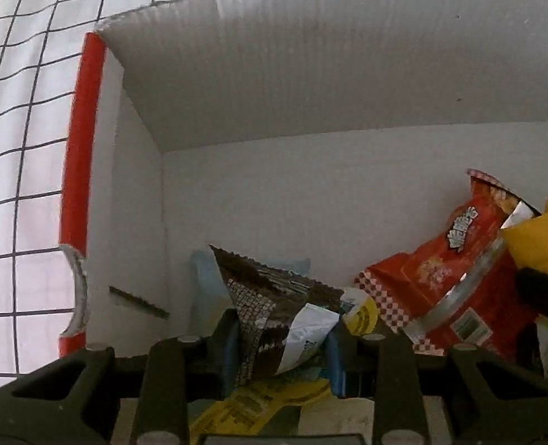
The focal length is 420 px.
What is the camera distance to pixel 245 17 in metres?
0.16

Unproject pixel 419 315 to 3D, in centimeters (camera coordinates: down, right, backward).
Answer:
(4.5, 7.0, -19.0)

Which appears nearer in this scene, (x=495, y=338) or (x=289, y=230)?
(x=495, y=338)

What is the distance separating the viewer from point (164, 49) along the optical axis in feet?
0.54

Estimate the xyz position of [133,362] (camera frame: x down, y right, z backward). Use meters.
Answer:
(0.034, -0.034, -0.094)

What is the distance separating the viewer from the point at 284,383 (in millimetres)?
142

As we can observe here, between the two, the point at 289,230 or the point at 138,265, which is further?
the point at 289,230

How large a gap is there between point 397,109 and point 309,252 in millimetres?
96

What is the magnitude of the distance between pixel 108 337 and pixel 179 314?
7.8 cm

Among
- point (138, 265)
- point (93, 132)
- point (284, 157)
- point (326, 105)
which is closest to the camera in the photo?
point (93, 132)

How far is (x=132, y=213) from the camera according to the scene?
0.576ft

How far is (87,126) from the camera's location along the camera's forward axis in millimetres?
137

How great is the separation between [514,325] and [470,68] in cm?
13.4

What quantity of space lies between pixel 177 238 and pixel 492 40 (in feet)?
0.64

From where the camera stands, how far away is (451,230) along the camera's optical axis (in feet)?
0.62

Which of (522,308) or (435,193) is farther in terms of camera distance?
(435,193)

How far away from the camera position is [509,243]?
0.17 meters

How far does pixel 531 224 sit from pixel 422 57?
0.314ft

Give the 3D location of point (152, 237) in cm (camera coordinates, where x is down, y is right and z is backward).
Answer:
(0.8, -6.1, -20.2)

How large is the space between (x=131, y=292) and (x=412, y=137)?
18.1cm

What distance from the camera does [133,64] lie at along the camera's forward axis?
0.17 m

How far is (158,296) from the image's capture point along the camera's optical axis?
0.20 metres

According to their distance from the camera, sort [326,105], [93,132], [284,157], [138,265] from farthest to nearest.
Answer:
1. [284,157]
2. [326,105]
3. [138,265]
4. [93,132]
